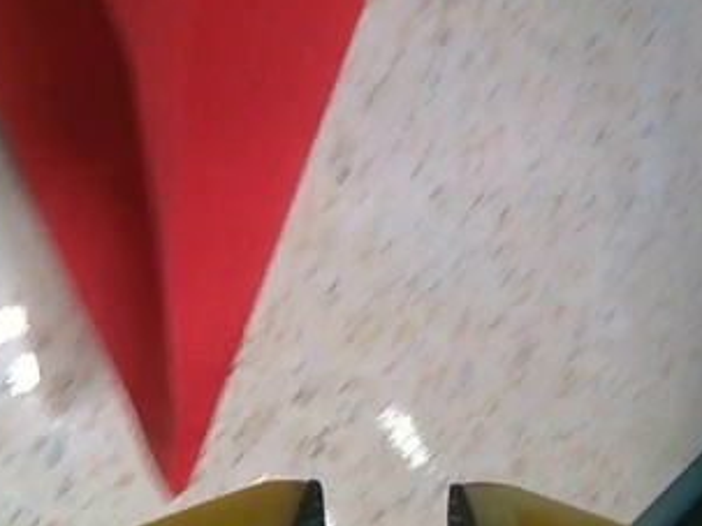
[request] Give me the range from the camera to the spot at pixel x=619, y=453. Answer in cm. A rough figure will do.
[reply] 31 cm.
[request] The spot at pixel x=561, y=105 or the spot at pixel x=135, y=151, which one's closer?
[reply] The spot at pixel x=135, y=151.
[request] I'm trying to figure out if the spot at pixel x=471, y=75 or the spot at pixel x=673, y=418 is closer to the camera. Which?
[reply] The spot at pixel x=471, y=75.
